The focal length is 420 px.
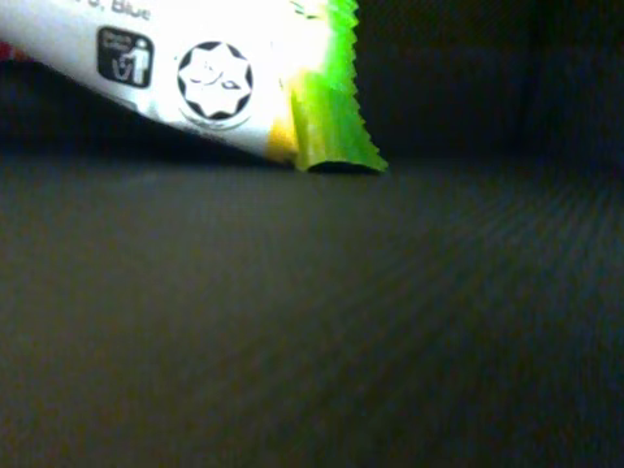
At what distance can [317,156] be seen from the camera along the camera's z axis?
4.8 centimetres

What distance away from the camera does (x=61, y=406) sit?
16mm

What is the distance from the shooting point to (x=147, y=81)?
4.3cm

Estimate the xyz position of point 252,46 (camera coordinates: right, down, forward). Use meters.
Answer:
(-0.006, -0.020, 0.044)

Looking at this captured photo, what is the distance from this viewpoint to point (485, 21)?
0.078m

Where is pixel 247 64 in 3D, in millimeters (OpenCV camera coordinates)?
(-7, -18, 44)

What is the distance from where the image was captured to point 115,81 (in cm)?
4.3

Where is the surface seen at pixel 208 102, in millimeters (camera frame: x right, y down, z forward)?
(-11, -14, 45)

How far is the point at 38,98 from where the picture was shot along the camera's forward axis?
6.8 centimetres

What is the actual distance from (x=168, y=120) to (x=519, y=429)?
0.042 m

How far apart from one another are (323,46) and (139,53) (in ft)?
0.077

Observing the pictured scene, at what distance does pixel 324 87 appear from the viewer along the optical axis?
0.173ft

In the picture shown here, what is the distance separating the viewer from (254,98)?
0.045 m

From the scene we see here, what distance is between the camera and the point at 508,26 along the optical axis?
78mm
